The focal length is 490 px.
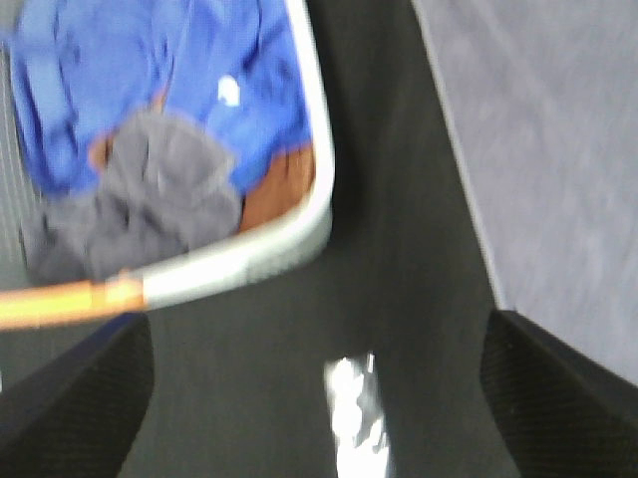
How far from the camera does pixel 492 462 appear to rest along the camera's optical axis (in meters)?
0.407

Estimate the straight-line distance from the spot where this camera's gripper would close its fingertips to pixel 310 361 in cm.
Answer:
33.3

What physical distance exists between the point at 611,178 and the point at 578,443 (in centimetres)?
43.0

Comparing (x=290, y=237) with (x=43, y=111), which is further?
(x=43, y=111)

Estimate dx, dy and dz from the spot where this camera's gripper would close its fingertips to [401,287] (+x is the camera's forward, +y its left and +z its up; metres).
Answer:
(0.324, -0.076, -0.032)

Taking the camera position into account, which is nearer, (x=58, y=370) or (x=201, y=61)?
(x=58, y=370)

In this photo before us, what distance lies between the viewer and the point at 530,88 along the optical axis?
47.2cm

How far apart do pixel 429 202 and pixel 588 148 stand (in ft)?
0.498

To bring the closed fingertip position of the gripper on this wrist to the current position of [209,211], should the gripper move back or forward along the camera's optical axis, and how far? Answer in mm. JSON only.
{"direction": "forward", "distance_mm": 317}

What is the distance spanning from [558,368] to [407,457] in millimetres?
369

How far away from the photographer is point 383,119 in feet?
1.578

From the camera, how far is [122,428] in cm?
10.3

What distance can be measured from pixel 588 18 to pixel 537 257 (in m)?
0.242

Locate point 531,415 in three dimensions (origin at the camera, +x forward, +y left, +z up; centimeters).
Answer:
(9.9, -4.3, -4.0)

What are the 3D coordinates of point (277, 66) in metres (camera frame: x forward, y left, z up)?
(0.434, 0.035, 0.133)

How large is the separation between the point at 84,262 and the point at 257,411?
0.206 m

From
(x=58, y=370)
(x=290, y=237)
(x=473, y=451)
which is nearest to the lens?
(x=58, y=370)

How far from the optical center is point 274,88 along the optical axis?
43.6 cm

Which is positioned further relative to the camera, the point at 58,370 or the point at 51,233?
the point at 51,233

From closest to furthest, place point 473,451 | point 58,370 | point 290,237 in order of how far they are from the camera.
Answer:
point 58,370 < point 290,237 < point 473,451

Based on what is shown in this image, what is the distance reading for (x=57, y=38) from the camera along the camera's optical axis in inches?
17.68

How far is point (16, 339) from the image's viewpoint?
47.3 cm

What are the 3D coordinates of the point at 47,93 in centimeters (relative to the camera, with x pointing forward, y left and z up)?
(43.0, 23.4, 10.8)

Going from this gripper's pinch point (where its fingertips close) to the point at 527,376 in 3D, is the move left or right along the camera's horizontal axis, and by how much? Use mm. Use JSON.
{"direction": "right", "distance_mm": 42}

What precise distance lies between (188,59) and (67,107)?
113 millimetres

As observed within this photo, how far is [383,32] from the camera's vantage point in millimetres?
501

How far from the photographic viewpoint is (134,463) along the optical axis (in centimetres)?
43.9
